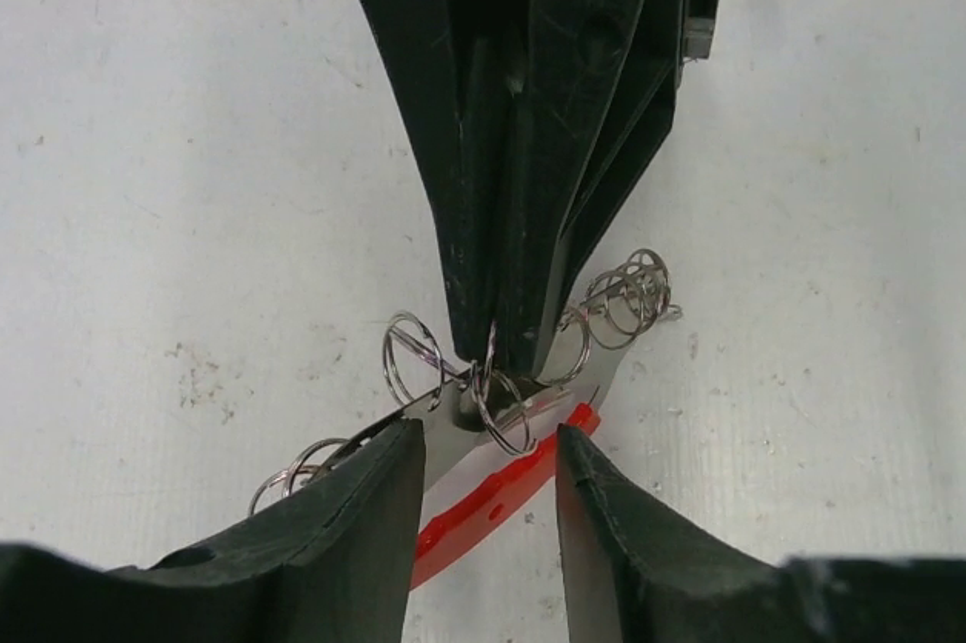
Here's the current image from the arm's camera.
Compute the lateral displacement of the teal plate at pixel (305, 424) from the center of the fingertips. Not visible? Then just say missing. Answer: missing
Find a bright red strap and give the pixel. Not visible? Then just say missing. Answer: (485, 503)
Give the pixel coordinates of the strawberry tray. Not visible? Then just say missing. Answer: missing
